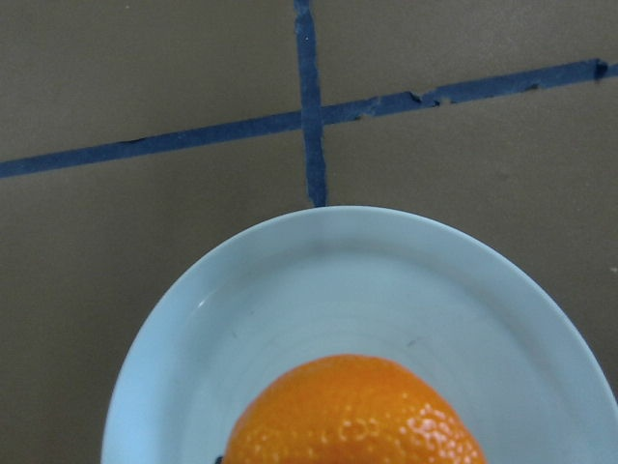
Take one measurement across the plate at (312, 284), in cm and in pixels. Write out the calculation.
Real size ≈ 16.9 cm
Edges: (138, 335), (578, 335)
Apparent size = 578 − 138 = 440 px
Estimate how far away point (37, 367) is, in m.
0.220
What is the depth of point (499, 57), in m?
0.204
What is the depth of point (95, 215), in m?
0.233
